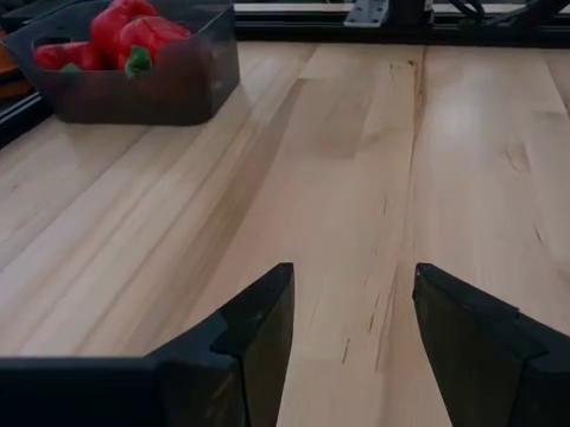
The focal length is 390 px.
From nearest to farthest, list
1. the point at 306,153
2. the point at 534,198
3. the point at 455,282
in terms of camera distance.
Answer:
the point at 455,282 < the point at 534,198 < the point at 306,153

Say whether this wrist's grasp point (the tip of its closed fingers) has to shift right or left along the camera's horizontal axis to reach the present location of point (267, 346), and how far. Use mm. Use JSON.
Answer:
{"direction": "left", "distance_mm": 25}

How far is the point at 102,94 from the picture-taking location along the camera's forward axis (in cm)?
37.8

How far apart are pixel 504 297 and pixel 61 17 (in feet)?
1.670

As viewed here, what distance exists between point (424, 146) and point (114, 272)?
0.255 metres

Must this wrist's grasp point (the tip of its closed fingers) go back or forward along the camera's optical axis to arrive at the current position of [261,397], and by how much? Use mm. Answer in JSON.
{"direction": "back", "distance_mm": 36}

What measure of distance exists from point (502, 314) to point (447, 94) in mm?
366

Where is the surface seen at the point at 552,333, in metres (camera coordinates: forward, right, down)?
(0.062, 0.047, 0.021)

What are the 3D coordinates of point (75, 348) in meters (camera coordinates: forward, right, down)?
(0.221, -0.114, 0.074)

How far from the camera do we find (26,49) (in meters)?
0.407

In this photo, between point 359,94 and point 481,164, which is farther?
point 359,94

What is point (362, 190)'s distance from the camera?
0.287m

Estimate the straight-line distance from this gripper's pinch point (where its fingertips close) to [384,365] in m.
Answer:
0.101

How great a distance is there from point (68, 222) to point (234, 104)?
0.648 ft

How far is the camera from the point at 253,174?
319 mm

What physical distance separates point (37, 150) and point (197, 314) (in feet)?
0.906

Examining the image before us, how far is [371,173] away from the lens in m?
0.301

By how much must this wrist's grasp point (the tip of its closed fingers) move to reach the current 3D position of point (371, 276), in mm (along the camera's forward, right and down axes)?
(120, 31, 18)

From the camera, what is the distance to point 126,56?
36.8 cm

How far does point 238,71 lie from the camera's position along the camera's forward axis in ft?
1.440

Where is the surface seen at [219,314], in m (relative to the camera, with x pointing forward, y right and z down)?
(0.075, -0.012, 0.019)

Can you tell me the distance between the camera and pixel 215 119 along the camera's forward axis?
0.397 metres

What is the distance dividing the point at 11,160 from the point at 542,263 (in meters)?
0.446

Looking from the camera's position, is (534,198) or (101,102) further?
(101,102)

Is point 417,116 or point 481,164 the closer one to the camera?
point 481,164

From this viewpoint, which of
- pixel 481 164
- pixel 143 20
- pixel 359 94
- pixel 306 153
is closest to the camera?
pixel 481 164

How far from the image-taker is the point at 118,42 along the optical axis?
0.375 m
